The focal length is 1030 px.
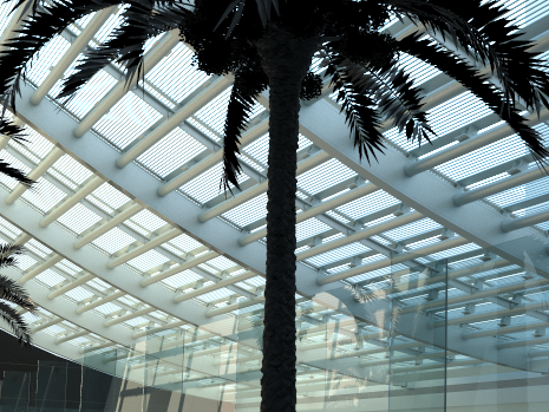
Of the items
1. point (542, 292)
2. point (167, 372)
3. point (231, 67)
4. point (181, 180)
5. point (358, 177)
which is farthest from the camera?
point (181, 180)

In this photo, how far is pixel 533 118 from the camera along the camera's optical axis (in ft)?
42.5

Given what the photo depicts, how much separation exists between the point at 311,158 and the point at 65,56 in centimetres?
443

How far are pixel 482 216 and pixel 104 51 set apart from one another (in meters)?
8.12

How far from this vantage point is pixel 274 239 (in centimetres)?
803

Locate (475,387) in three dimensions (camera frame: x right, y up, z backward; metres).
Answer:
(1.48, -1.34, -7.46)

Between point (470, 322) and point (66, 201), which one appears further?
point (66, 201)

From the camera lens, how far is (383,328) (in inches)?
344

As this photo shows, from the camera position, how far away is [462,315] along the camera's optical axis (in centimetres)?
774

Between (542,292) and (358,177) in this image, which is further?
(358,177)

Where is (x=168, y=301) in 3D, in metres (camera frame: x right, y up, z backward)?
(-2.72, -2.46, -26.37)

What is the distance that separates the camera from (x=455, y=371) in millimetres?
7716

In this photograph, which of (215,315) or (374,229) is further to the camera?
(215,315)

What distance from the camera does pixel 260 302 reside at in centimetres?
1041

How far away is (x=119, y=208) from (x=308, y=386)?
13.8 m

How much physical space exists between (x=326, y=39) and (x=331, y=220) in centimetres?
1007

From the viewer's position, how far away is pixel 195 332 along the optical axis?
12.7 metres

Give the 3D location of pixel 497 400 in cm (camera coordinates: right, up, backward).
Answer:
(159, -139, -720)

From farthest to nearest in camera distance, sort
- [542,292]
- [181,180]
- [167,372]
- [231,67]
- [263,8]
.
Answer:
[181,180] > [167,372] > [231,67] > [542,292] > [263,8]

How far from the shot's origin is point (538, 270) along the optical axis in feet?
23.1

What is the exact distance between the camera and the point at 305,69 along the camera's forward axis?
8.42 m

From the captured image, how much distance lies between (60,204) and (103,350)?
9322 mm

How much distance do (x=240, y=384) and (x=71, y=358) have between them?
28.2 metres
